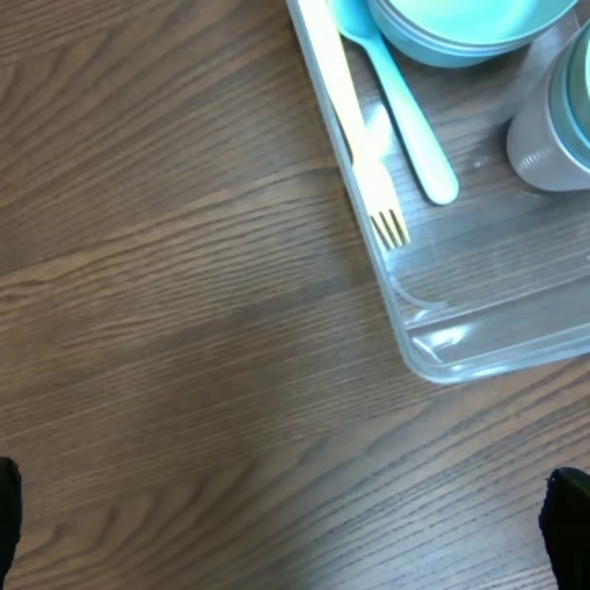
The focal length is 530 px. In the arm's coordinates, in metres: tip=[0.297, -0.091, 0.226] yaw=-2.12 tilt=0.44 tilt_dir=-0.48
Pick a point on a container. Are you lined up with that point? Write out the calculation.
Container: pixel (536, 277)
Going straight down, the gripper lands at: (297, 344)
Error right in the picture ≈ 0.145 m
Error up in the picture ≈ 0.043 m
Picture right, in the arm's axes = (cos(yaw), sin(yaw)) = (cos(-2.12), sin(-2.12)) = (-0.522, -0.853)
Picture up, in the arm's axes = (-sin(yaw), cos(yaw)) = (0.853, -0.522)
Move = error right * picture right + error up * picture up = 0.145 * (-0.522, -0.853) + 0.043 * (0.853, -0.522) = (-0.039, -0.146) m
New position = tip + move = (0.297, -0.091) + (-0.039, -0.146) = (0.258, -0.237) m
Distance to move = sqrt((-0.039)^2 + (-0.146)^2) = 0.151 m
Lined up (within 0.02 m)? 0.151 >= 0.02, so no
